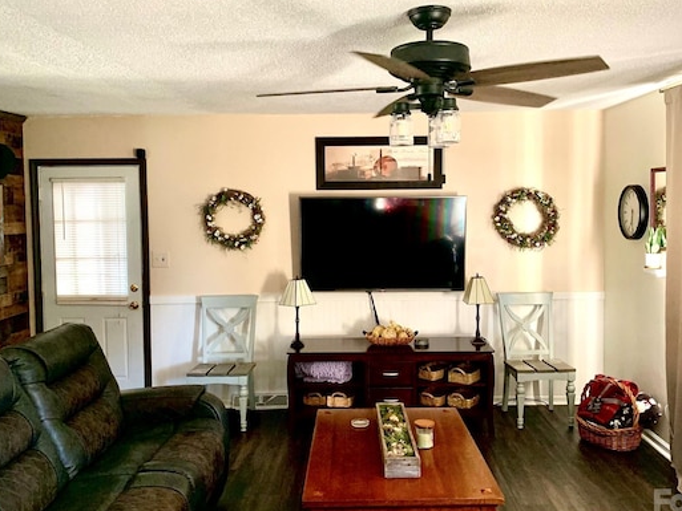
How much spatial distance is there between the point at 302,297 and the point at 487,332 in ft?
5.29

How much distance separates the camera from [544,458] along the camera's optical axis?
380cm

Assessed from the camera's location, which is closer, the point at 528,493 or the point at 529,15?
the point at 529,15

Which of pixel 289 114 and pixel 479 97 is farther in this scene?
pixel 289 114

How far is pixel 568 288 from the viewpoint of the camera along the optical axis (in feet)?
15.8

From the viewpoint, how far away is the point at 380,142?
4.75 meters

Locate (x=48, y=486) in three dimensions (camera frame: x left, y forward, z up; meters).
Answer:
(1.21, 2.46, -0.96)

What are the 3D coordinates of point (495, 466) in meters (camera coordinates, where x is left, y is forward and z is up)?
(-1.00, 3.71, -1.37)

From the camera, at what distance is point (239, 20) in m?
2.43

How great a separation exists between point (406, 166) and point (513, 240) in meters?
1.09

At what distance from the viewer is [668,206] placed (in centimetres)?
345

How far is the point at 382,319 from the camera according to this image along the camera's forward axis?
4864 mm

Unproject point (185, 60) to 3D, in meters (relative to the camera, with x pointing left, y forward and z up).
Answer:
(0.82, 3.07, 1.03)

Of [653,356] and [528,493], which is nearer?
[528,493]

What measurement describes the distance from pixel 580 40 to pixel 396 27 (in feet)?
3.07

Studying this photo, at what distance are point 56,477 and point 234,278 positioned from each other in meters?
2.49

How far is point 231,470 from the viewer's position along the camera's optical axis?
3.74 m

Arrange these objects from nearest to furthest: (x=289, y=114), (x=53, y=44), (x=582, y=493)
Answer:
(x=53, y=44)
(x=582, y=493)
(x=289, y=114)

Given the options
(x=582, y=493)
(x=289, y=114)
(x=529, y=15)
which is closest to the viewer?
(x=529, y=15)

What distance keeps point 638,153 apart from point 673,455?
6.89ft

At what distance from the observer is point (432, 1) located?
7.18 ft

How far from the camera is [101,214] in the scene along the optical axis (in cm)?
493

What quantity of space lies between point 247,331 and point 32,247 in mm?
1944
